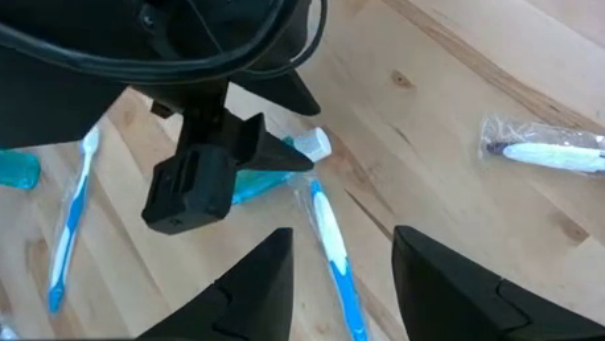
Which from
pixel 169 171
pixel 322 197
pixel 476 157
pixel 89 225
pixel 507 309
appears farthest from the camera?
pixel 89 225

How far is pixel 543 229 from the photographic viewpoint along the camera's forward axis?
0.250m

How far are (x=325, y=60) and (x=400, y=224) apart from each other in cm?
14.2

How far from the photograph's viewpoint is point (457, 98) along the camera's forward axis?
11.39 inches

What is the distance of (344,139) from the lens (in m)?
0.319

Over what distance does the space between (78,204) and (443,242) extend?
34.4 centimetres

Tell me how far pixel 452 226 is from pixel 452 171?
0.036 m

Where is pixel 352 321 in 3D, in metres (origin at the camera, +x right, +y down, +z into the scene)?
(0.033, 0.099, 0.281)

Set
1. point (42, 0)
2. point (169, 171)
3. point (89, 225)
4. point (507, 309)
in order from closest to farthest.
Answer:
point (507, 309), point (42, 0), point (169, 171), point (89, 225)

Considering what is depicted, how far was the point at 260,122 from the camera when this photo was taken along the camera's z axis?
23.3 centimetres

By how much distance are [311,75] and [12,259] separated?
1.233 ft

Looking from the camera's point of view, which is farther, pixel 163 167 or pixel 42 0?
pixel 163 167

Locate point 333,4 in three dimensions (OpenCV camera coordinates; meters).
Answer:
(0.025, -0.134, 0.350)

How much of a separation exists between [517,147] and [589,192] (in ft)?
0.153

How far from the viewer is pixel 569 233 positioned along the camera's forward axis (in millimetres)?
244

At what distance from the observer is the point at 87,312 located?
1.293 ft

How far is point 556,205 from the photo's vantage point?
0.250 m

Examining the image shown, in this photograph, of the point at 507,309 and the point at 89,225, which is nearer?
the point at 507,309

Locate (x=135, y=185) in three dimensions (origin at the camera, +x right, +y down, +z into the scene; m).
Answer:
(-0.155, 0.014, 0.402)

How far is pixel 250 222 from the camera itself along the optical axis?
0.339m

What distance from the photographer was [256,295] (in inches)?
2.74

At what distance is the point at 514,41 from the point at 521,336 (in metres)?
0.270

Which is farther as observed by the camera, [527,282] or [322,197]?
[322,197]
